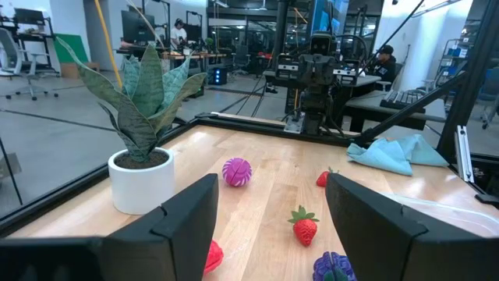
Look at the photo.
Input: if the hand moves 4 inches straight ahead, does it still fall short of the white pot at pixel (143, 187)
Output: Yes.
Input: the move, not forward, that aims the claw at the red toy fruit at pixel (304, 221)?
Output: Jog 2.5 inches right and 6.6 inches down.
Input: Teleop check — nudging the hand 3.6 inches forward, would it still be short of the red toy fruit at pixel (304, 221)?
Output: Yes.
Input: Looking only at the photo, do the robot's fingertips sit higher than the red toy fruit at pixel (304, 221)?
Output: Yes.
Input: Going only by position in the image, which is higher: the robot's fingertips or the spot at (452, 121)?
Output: In the image, the spot at (452, 121) appears higher than the robot's fingertips.
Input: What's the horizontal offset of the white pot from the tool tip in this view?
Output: Just about 6.6 inches left.
